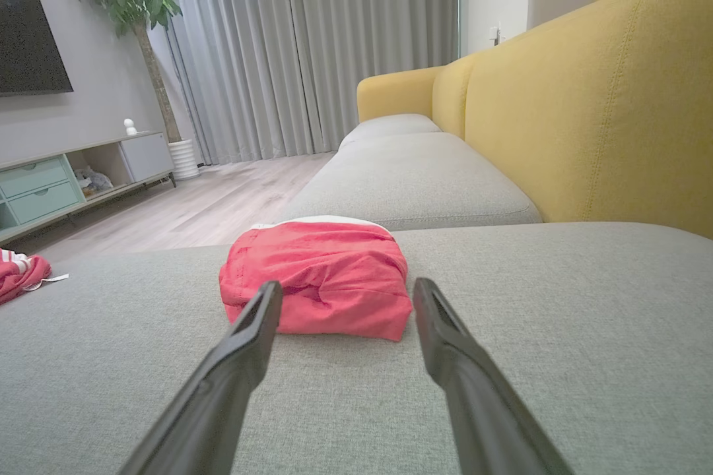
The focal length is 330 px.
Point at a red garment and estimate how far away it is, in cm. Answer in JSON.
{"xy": [335, 262], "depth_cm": 25.6}
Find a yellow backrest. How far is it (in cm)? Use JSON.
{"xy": [616, 96], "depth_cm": 46.9}
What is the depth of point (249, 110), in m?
3.62
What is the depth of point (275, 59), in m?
3.35
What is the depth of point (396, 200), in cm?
68.2
